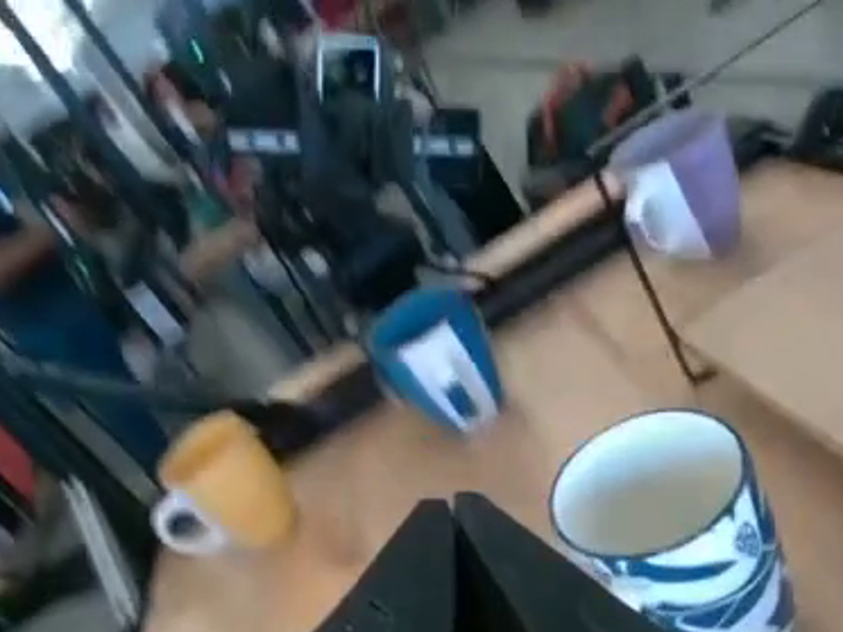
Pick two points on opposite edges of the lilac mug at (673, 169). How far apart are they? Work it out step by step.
Physical size ≈ 11.5 cm
Opposite edges: (662, 119), (694, 258)
Size in the image = √((694 − 662)² + (258 − 119)²) = 143 px
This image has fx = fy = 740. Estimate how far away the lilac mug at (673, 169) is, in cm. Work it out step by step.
Depth = focal length × physical size / size in the image = 740 × 11.5 / 143 = 59.5 cm
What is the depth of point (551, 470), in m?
0.509
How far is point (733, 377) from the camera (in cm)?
41.6
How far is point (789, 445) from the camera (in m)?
0.412
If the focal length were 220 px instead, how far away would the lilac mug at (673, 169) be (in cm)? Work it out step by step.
Depth = focal length × physical size / size in the image = 220 × 11.5 / 143 = 17.7 cm
